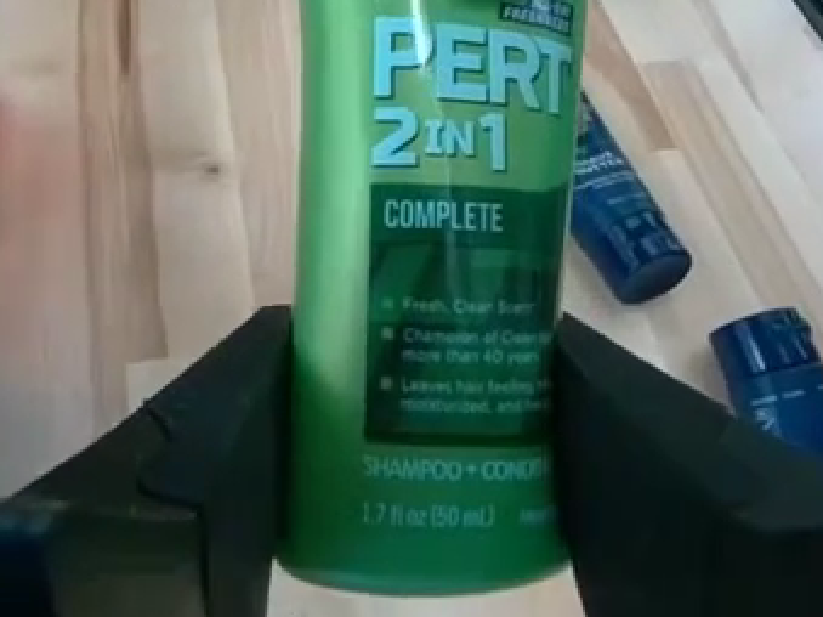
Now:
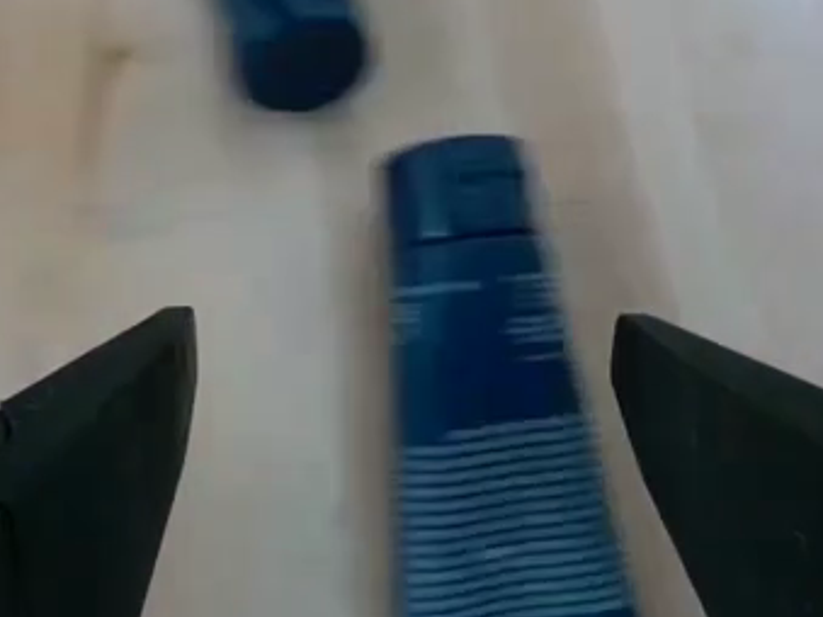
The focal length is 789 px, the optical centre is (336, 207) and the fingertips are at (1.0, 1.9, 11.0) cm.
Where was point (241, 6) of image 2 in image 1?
[617, 248]
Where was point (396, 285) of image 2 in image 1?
[750, 398]
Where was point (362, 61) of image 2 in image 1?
[687, 271]
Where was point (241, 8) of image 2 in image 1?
[617, 249]
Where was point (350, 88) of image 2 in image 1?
[675, 286]
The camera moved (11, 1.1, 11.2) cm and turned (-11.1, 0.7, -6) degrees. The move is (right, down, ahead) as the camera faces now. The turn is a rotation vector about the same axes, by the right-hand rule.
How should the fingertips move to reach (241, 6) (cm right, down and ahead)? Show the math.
In image 1: (617, 248)
Lens distortion: small
With the camera's turn undone = (617, 248) rotated by (11.1, -0.7, 6) degrees = (610, 124)
Disparity in x = 610 - 241 = 369 px
Pixels from centre = 610 - 336 = 274 px
Depth = (focal length * move right - pixels from centre * move ahead) / disparity = (789 * 11 - 274 * 11.2) / 369 = (8679 - 3068.8) / 369 = 5610.2 / 369 = 15.2 cm
Right of the camera = (x - centre x) * depth / focal length = (241 - 336) * 15.2 / 789 = -1.8 cm
Down from the camera = (y - centre y) * depth / focal length = (6 - 207) * 15.2 / 789 = -3.9 cm
Offset = (right, down, depth) - fingertips = (-1.8, -3.9, 15.2) - (1.0, 1.9, 11.0) = (-2.8, -5.8, 4.2) cm
Would closing now pinch that exact spot? no
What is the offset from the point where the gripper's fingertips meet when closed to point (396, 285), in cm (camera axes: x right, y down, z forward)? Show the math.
In image 1: (750, 398)
Lens distortion: small
With the camera's turn undone = (750, 398) rotated by (11.1, -0.7, 6) degrees = (711, 281)
Disparity in x = 711 - 396 = 315 px
Pixels from centre = 711 - 336 = 375 px
Depth = (focal length * move right - pixels from centre * move ahead) / disparity = (789 * 11 - 375 * 11.2) / 315 = (8679 - 4200) / 315 = 4479 / 315 = 14.2 cm
Right of the camera = (x - centre x) * depth / focal length = (396 - 336) * 14.2 / 789 = 1.1 cm
Down from the camera = (y - centre y) * depth / focal length = (285 - 207) * 14.2 / 789 = 1.4 cm
Offset = (right, down, depth) - fingertips = (1.1, 1.4, 14.2) - (1.0, 1.9, 11.0) = (0.1, -0.5, 3.2) cm
Would closing now pinch that exact spot? no
